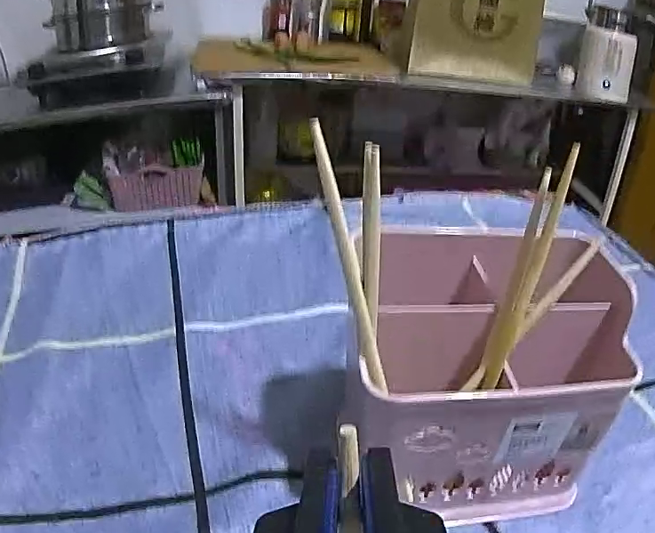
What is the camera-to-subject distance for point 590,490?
30.2cm

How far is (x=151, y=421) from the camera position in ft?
1.121

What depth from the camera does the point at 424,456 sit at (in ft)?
0.832

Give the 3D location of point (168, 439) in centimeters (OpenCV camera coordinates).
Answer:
(-10.4, 10.9, 33.0)

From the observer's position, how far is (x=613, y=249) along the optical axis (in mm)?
573

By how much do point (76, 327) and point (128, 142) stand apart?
854 millimetres

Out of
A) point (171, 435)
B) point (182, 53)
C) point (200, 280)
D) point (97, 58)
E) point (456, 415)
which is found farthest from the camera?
point (182, 53)

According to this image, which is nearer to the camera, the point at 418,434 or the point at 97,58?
the point at 418,434

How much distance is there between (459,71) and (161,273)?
0.929 m

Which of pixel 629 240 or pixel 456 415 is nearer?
pixel 456 415

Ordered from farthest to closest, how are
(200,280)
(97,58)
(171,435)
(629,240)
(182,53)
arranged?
1. (629,240)
2. (182,53)
3. (97,58)
4. (200,280)
5. (171,435)

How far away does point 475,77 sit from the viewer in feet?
3.844

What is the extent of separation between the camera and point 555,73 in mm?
1326

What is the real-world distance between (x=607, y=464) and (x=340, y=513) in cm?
29.2

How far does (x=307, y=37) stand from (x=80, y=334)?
1.055m

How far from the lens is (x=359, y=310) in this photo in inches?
9.47

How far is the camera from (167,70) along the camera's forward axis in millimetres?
1213

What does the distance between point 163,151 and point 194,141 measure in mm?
72

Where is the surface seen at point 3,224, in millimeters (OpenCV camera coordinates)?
(-778, -118, 1146)

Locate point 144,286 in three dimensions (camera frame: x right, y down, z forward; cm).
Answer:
(-16.2, 1.5, 46.4)

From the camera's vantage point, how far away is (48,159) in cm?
118.5

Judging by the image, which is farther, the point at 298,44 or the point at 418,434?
the point at 298,44

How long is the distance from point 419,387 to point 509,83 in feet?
3.590
